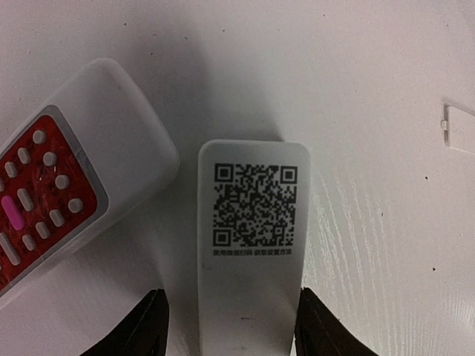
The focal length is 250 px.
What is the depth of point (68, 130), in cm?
7.3
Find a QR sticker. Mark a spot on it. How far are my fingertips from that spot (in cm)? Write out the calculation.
Where the fingertips would meet: pixel (229, 304), depth ≈ 9.3 cm
QR sticker: pixel (254, 200), depth ≈ 7.4 cm
Ahead = object depth - fingertip depth = 7.4 - 9.3 = -1.9 cm
Right of the fingertips ≈ 0.7 cm
Down from the fingertips ≈ -4.5 cm
Total distance = √(ahead² + right² + down²) = √((-1.9)² + 0.7² + (-4.5)²) = 4.9 cm
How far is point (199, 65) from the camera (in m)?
0.09
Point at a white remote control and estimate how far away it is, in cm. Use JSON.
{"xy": [253, 182], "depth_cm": 7.4}
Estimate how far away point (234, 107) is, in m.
0.09
